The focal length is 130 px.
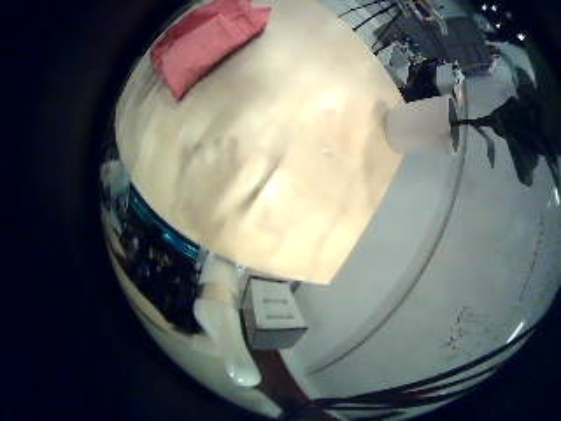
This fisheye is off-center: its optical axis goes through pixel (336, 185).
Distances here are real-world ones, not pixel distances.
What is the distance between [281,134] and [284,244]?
26.2 centimetres

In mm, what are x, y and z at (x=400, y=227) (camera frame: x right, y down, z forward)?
(361, 235, 675)

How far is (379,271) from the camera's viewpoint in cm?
61.1

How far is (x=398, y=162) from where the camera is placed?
0.48m

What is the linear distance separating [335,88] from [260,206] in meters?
0.34

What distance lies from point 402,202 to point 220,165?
844 mm

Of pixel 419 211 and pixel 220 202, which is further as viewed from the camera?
pixel 419 211

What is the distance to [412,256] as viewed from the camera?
1.813ft

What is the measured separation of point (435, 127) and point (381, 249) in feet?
2.14

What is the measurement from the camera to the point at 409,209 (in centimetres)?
69.7

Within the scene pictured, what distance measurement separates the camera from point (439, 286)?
0.39 meters

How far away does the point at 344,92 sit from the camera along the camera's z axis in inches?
12.18

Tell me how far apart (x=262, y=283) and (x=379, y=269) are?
25.48 inches

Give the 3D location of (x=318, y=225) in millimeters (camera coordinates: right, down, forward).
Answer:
(-49, 107, 341)

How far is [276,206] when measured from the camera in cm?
27.7

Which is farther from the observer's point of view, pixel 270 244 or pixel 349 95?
pixel 349 95

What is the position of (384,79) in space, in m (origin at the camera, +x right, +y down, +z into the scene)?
(0.174, -0.379, 0.375)

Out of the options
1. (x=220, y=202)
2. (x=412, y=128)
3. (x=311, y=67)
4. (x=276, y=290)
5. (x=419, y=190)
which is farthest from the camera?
(x=419, y=190)

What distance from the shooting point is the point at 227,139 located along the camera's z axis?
0.660ft

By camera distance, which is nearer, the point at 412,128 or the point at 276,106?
the point at 276,106

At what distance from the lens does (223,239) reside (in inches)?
8.73

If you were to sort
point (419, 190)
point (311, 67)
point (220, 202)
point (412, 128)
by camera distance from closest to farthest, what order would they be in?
point (220, 202), point (311, 67), point (412, 128), point (419, 190)

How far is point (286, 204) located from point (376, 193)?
0.29 meters
